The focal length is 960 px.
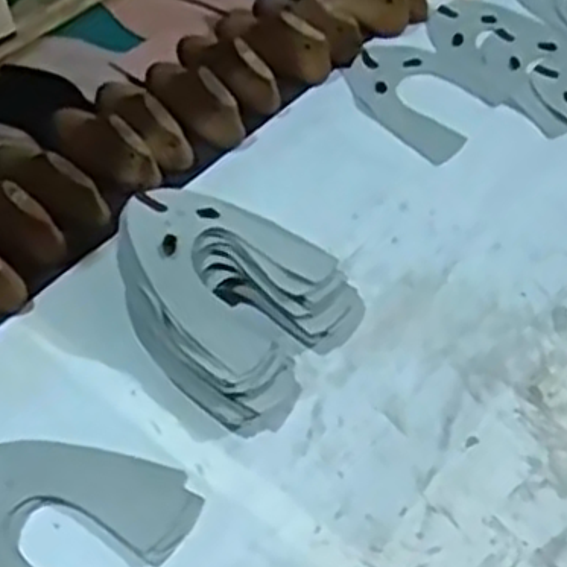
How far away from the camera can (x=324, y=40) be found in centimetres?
99.6

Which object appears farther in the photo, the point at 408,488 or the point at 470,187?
the point at 470,187

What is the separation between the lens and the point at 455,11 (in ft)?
3.596

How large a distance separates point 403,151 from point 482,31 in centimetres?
21.7

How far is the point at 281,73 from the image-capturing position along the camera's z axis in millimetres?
1020

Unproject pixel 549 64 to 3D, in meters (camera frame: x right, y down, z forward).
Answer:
(0.293, -0.241, 1.057)

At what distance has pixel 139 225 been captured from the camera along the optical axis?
0.767 m

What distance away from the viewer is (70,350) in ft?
2.580

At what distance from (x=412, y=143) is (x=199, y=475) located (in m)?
0.429

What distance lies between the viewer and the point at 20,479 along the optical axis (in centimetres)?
70.7

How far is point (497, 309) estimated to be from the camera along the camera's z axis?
0.840 metres

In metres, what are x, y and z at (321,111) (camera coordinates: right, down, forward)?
(0.039, -0.176, 0.993)

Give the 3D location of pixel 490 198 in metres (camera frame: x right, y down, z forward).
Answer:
(0.201, -0.083, 0.930)

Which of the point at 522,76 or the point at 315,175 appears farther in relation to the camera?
the point at 522,76

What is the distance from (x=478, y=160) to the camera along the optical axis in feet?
3.135

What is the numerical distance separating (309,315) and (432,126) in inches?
11.89

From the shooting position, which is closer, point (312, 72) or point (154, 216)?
point (154, 216)

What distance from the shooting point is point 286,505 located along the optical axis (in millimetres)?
709

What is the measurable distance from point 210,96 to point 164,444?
368 millimetres

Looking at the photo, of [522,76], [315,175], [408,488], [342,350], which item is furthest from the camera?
[522,76]

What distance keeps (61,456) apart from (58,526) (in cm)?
5.5

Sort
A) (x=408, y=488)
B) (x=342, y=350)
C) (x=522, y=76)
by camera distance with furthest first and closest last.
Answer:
(x=522, y=76) → (x=342, y=350) → (x=408, y=488)

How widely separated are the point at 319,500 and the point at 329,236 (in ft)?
0.890
